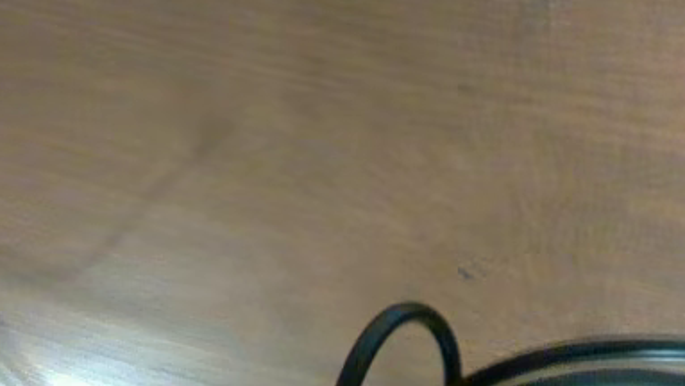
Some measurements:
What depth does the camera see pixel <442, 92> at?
0.261 meters
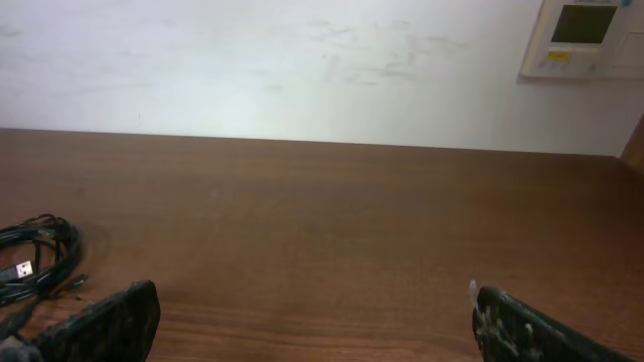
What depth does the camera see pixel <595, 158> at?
0.616 meters
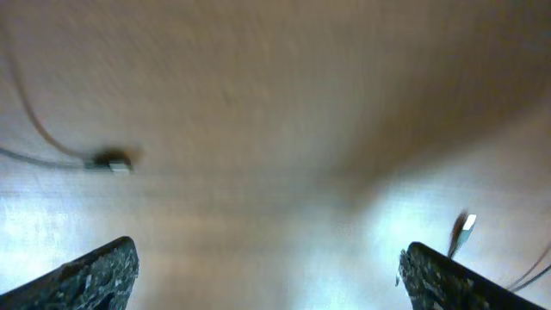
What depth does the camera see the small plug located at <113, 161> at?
0.227 meters
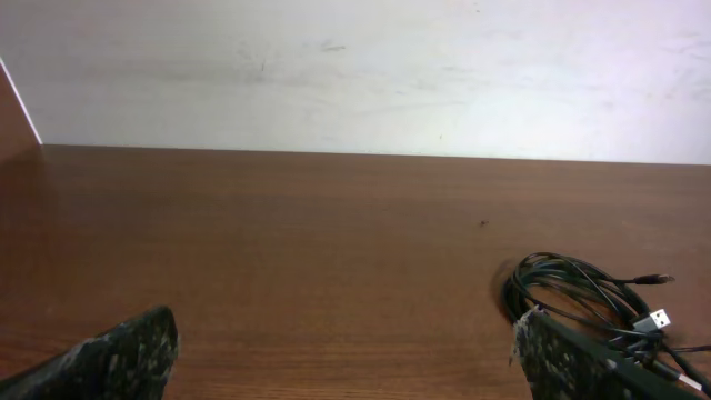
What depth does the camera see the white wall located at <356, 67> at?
0.562 meters
